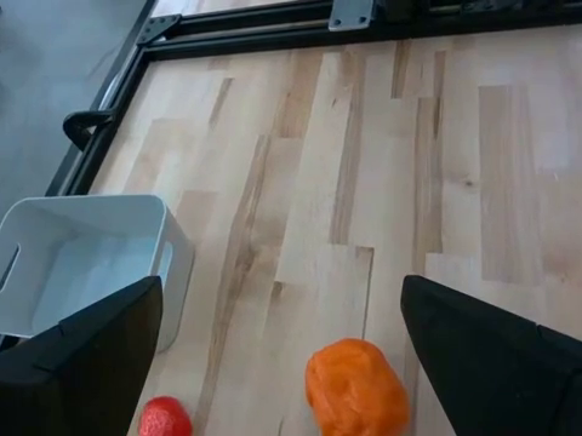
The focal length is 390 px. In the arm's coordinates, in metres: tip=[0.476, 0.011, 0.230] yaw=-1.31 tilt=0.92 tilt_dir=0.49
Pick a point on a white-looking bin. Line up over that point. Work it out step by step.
White-looking bin: at (79, 246)
Spot straight below the gripper: (344, 384)
Error right in the image ~ -0.291 m
Error up in the image ~ 0.173 m
Image right, in the arm's axes = (cos(yaw), sin(yaw)) = (cos(-1.31), sin(-1.31)) = (0.258, -0.966)
Image up, in the arm's axes = (-sin(yaw), cos(yaw)) = (0.966, 0.258)
Move = error right * image right + error up * image up = -0.291 * (0.258, -0.966) + 0.173 * (0.966, 0.258) = (0.092, 0.326) m
New position = tip + move = (0.476, 0.011) + (0.092, 0.326) = (0.568, 0.337) m
Length of the move = sqrt(0.092**2 + 0.326**2) = 0.339 m
Lined up before moving (within 0.02 m)? 0.339 >= 0.02, so no
